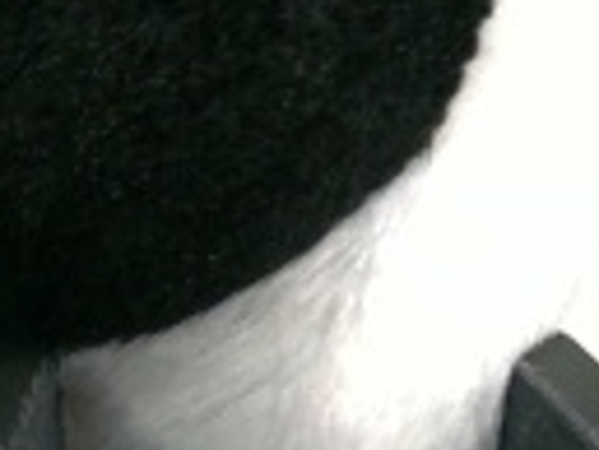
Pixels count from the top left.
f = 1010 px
> quick q: point [401, 396] under 40 mm from the cam?
A) Yes B) No
B)
> How far back from the lens is point [387, 285]?
A) 41 mm B) 85 mm C) 365 mm D) 176 mm
B)
> How much is the distance from point [387, 285] to point [434, 276] in millimetres?
4 mm
